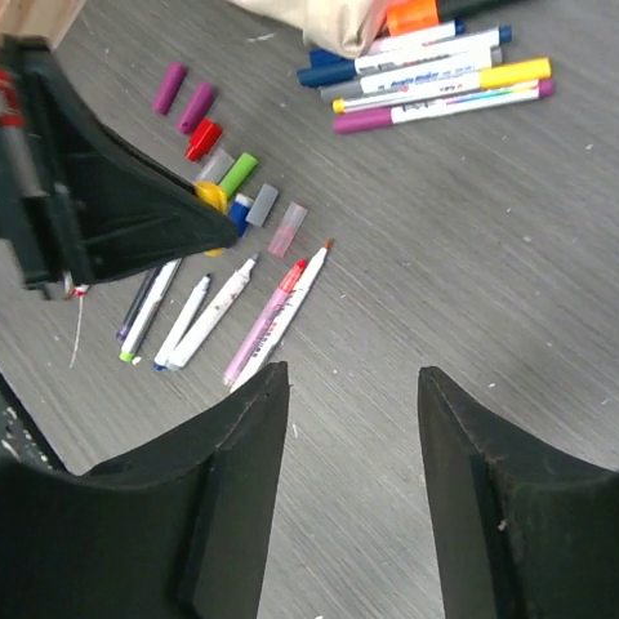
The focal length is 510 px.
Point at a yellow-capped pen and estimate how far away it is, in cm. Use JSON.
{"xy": [534, 70], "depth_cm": 30.1}
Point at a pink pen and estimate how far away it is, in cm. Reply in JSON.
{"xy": [272, 308], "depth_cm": 35.5}
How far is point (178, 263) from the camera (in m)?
0.393
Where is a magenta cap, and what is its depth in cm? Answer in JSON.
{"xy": [368, 119], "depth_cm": 33.8}
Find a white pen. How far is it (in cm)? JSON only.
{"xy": [199, 295], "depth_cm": 38.0}
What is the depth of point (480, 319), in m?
0.312
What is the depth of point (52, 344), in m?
0.440
